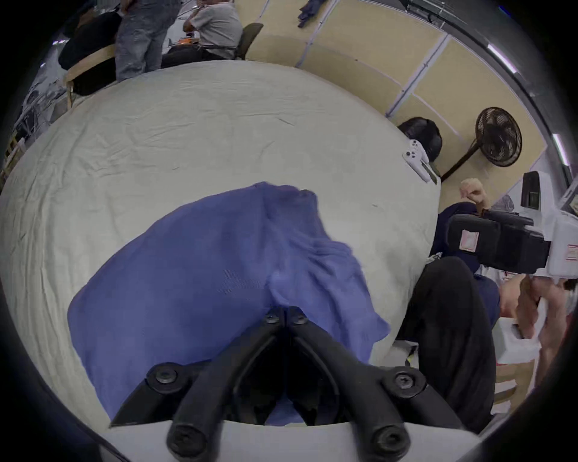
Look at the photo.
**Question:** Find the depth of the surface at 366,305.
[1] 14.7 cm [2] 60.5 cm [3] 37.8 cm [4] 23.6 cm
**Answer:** 1

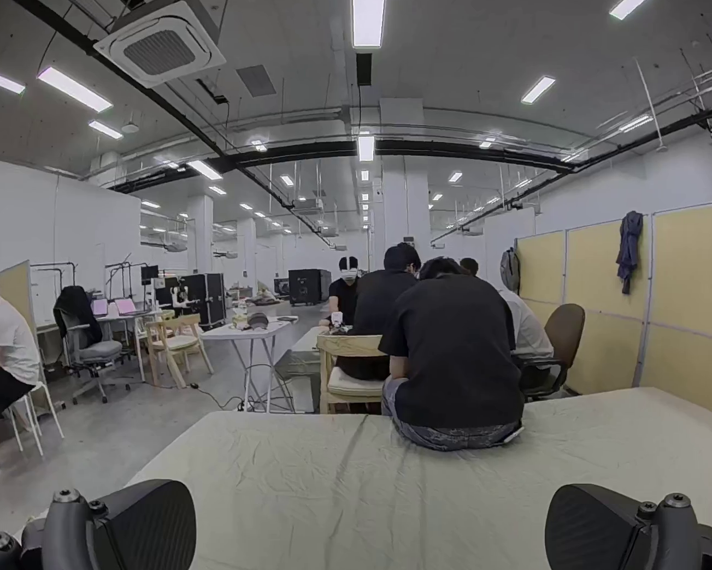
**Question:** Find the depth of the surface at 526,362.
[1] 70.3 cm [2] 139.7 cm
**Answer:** 2

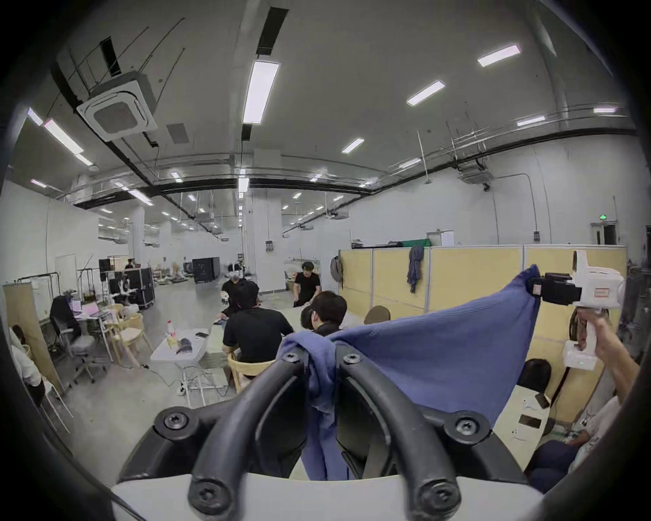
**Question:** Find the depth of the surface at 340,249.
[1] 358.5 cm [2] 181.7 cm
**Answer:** 1

